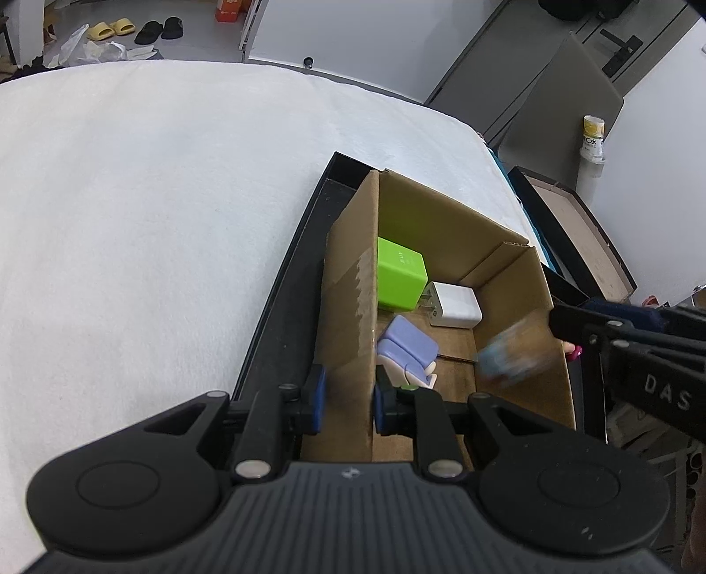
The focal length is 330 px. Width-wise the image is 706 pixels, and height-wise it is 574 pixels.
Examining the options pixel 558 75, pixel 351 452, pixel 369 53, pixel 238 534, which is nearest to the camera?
pixel 238 534

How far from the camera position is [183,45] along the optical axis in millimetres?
1091

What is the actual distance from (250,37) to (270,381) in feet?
4.94

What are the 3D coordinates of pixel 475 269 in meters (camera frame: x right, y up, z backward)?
(0.111, 0.022, -0.273)

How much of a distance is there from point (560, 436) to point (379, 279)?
0.17 m

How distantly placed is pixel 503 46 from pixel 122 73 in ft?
4.68

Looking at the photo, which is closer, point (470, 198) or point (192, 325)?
point (192, 325)

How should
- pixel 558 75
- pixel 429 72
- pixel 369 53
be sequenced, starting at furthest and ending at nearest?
pixel 429 72 > pixel 369 53 > pixel 558 75

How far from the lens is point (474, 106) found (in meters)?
1.20

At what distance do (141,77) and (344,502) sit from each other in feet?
1.61

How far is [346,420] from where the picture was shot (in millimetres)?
133

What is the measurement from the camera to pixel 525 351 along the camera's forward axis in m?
0.22

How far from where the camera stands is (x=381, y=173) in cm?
20.7

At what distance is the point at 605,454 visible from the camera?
51mm

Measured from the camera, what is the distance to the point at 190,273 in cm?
22.3

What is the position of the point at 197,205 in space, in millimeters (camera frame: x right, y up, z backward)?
(-130, 76, -252)

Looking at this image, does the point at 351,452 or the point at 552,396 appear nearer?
the point at 351,452

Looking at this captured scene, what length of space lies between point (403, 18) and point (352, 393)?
154.7cm

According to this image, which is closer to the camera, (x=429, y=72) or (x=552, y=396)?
(x=552, y=396)

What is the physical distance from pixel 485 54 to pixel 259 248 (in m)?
1.50

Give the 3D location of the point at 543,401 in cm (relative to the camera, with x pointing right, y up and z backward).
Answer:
(13.8, -7.6, -19.5)

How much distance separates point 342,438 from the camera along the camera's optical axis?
131 mm

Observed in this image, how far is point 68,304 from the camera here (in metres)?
0.17
